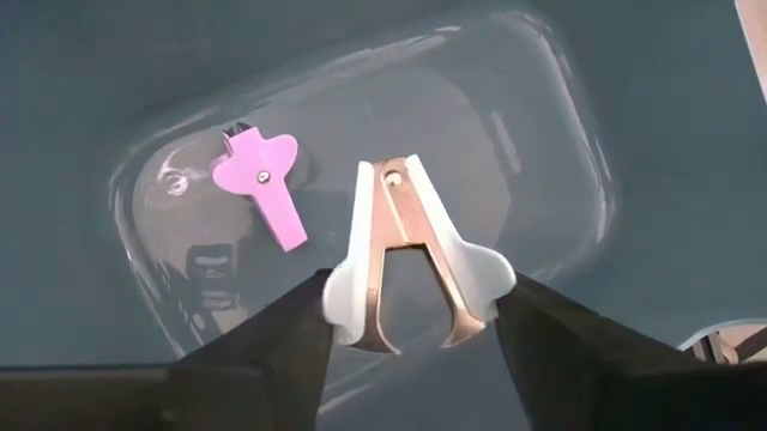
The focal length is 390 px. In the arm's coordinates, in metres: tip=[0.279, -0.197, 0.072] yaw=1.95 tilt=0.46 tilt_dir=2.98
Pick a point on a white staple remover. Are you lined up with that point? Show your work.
White staple remover: at (412, 213)
Spot straight below the gripper: (417, 285)
Error right in the image ~ -0.005 m
Error up in the image ~ 0.019 m
Image right, in the arm's axes = (cos(yaw), sin(yaw)) = (cos(1.95), sin(1.95)) = (-0.370, 0.929)
Image up, in the arm's axes = (-sin(yaw), cos(yaw)) = (-0.929, -0.370)
Move = error right * image right + error up * image up = -0.005 * (-0.370, 0.929) + 0.019 * (-0.929, -0.370) = (-0.016, -0.012) m
New position = tip + move = (0.279, -0.197) + (-0.016, -0.012) = (0.263, -0.209) m
Length of the move = sqrt((-0.016)**2 + (-0.012)**2) = 0.02000 m
Lined up (within 0.02 m)? 0.02000 >= 0.02, so no
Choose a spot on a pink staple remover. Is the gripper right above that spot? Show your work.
Pink staple remover: at (266, 180)
Spot straight below the gripper: (417, 285)
Error right in the image ~ -0.043 m
Error up in the image ~ 0.034 m
Image right, in the arm's axes = (cos(yaw), sin(yaw)) = (cos(1.95), sin(1.95)) = (-0.370, 0.929)
Image up, in the arm's axes = (-sin(yaw), cos(yaw)) = (-0.929, -0.370)
Move = error right * image right + error up * image up = -0.043 * (-0.370, 0.929) + 0.034 * (-0.929, -0.370) = (-0.016, -0.053) m
New position = tip + move = (0.279, -0.197) + (-0.016, -0.053) = (0.263, -0.250) m
Length of the move = sqrt((-0.016)**2 + (-0.053)**2) = 0.055 m
Lined up (within 0.02 m)? 0.055 >= 0.02, so no
